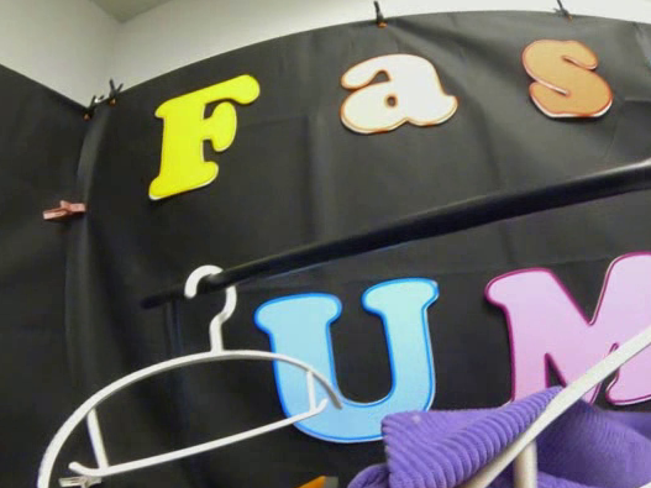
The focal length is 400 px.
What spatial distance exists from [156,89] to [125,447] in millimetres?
1029

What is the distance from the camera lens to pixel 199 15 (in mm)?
1390

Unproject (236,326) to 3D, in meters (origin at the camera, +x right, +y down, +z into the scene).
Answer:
(-0.166, 0.171, 0.703)

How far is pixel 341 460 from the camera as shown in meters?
0.60

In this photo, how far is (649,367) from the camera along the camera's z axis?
0.49 m

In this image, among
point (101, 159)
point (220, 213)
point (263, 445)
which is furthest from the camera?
point (101, 159)

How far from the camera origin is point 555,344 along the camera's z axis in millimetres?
545

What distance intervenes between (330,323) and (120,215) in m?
0.58

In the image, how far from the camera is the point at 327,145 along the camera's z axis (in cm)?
76.8

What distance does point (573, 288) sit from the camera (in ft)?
1.86

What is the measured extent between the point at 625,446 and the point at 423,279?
510 mm

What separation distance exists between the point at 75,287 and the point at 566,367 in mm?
1042

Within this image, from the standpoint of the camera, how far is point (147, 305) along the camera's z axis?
1.465ft

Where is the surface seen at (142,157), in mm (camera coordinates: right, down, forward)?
(-447, -250, 879)

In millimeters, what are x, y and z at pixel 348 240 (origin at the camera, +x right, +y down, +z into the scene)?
(16, -3, 264)

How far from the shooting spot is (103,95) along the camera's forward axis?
1.03 m

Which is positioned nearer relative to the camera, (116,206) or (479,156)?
(479,156)

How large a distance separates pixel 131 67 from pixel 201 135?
3.107 ft

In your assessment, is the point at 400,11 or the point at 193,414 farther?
the point at 400,11

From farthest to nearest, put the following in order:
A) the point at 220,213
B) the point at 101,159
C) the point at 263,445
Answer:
the point at 101,159 > the point at 220,213 > the point at 263,445

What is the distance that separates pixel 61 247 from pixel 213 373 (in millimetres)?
544

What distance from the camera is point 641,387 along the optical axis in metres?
0.48

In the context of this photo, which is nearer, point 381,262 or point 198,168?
point 381,262
